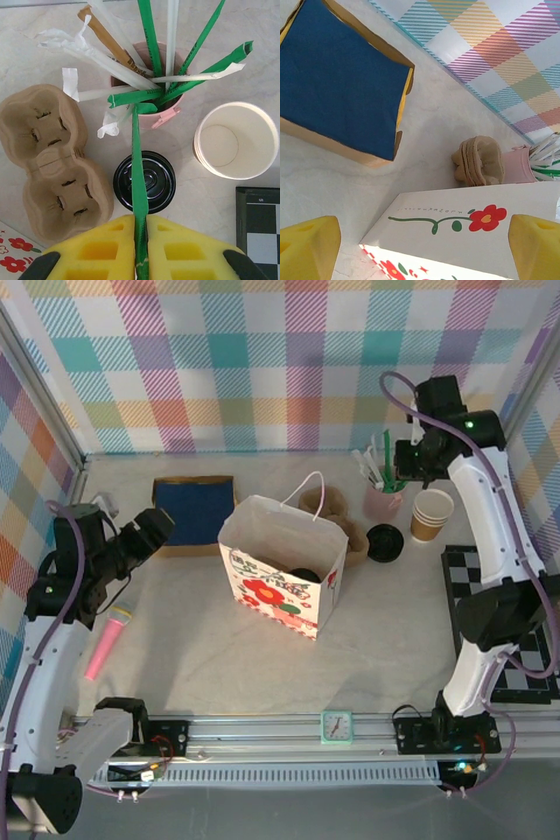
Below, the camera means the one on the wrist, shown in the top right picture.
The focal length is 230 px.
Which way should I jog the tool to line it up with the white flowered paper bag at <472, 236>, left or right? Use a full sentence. The lateral correction needed for the white flowered paper bag at <472, 236> is to the right.
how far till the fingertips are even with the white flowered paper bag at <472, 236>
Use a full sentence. Only counting the approach direction, the white flowered paper bag at <472, 236> is forward of the fingertip plane by 0.086 m.
